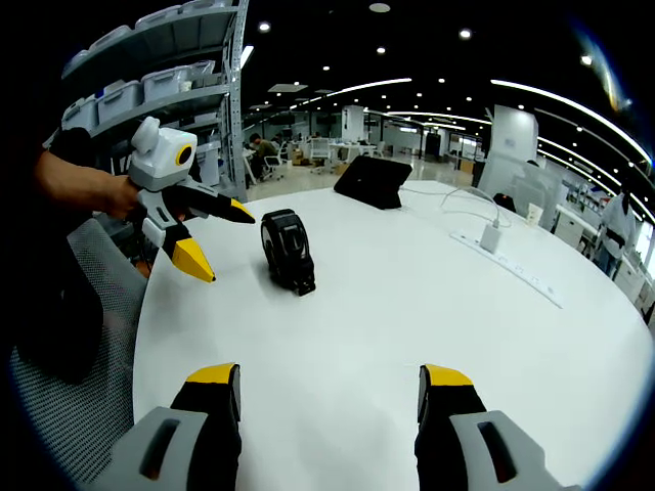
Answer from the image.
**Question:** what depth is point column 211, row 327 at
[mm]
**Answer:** 213

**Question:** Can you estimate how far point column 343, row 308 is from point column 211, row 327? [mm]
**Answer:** 156

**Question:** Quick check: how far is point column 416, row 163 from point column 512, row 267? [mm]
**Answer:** 4920

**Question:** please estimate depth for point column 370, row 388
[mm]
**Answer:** 161

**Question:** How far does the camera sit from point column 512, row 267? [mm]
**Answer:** 316

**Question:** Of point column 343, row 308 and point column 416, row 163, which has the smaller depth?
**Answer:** point column 343, row 308

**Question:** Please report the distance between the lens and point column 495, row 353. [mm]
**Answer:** 174

